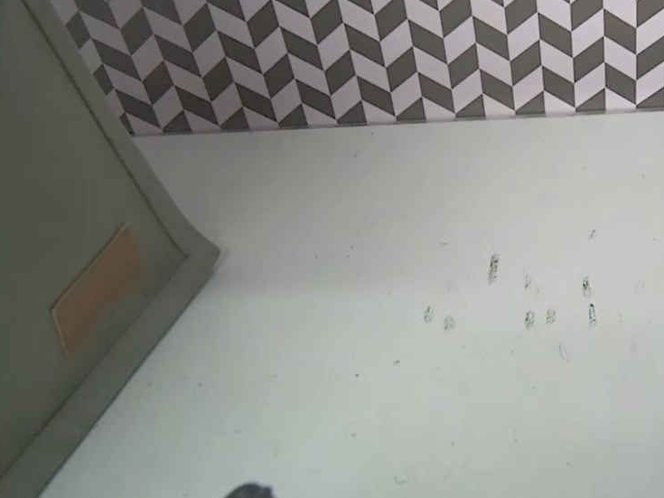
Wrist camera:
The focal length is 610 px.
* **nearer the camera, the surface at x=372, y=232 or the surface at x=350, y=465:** the surface at x=350, y=465
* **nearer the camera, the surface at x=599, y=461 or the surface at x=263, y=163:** the surface at x=599, y=461
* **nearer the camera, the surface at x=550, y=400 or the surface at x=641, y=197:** the surface at x=550, y=400
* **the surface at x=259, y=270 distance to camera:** 38.3 cm
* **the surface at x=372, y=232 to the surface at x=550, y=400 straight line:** 15.8 cm
